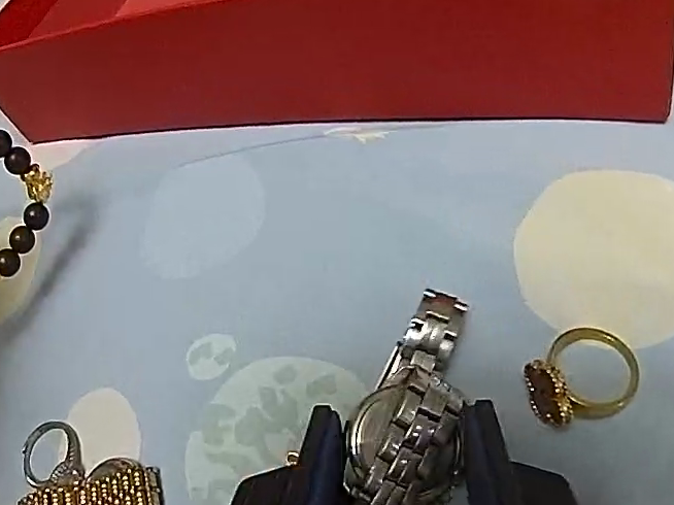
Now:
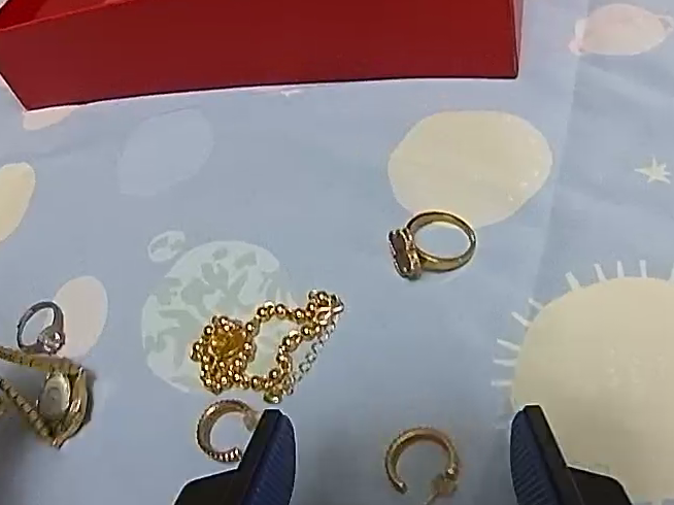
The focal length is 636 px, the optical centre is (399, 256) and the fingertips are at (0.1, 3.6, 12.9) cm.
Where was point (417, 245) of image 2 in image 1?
[566, 383]
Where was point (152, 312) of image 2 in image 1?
[197, 454]
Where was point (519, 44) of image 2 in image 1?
[673, 78]
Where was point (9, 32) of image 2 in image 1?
[5, 51]
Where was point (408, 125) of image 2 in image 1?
[534, 191]
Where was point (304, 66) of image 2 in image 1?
[381, 98]
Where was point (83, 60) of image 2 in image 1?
[101, 81]
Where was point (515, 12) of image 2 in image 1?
out of view
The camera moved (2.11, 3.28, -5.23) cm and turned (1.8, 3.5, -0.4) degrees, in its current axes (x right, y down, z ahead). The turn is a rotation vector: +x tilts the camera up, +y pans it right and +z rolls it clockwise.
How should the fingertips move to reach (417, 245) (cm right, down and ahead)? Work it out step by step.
In image 1: (566, 383)
Lens distortion: small
Without the rotation = (566, 383) rotated by (-1.8, -3.5, 0.4) degrees = (525, 403)
Disparity in y = 403 - 245 = 158 px
Pixels from centre = 403 - 256 = 147 px
Depth = (focal length * move down - pixels from centre * move ahead) / disparity = (636 * 3.28 - 147 * (-5.23)) / 158 = (2086.08 - (-768.81)) / 158 = 2854.89 / 158 = 18.1 cm
Right of the camera = (x - centre x) * depth / focal length = (417 - 399) * 18.1 / 636 = 0.5 cm
Down from the camera = (y - centre y) * depth / focal length = (245 - 256) * 18.1 / 636 = -0.3 cm
From the fingertips = (right, down, depth) - fingertips = (0.5, -0.3, 18.1) - (0.1, 3.6, 12.9) = (0.4, -3.9, 5.2) cm
Between the fingers? no
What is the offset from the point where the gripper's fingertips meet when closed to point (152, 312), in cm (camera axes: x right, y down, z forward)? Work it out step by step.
In image 1: (197, 454)
Lens distortion: significant, but it mostly cancels in the depth
Without the rotation = (197, 454) rotated by (-1.8, -3.5, 0.4) degrees = (149, 479)
Disparity in y = 479 - 312 = 167 px
Pixels from centre = 479 - 256 = 223 px
Depth = (focal length * move down - pixels from centre * move ahead) / disparity = (636 * 3.28 - 223 * (-5.23)) / 167 = (2086.08 - (-1166.29)) / 167 = 3252.37 / 167 = 19.5 cm
Right of the camera ~ -8.0 cm
Down from the camera ~ 1.8 cm
From the fingertips = (right, down, depth) - fingertips = (-8.0, 1.8, 19.5) - (0.1, 3.6, 12.9) = (-8.1, -1.8, 6.6) cm
Between the fingers? no
